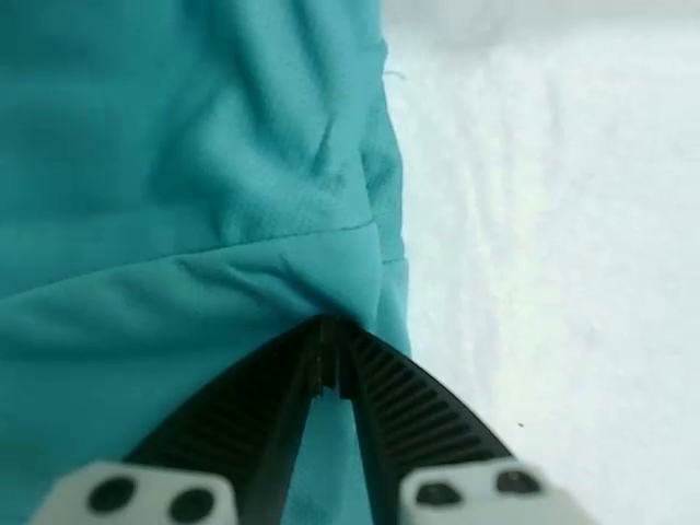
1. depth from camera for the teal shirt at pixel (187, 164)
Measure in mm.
113 mm
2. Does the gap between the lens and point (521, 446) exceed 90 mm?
yes
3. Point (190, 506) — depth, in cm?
7.0 cm
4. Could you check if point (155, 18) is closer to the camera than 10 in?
yes
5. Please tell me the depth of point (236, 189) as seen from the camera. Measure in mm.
113 mm
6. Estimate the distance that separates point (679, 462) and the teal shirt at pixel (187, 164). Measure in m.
0.148 m
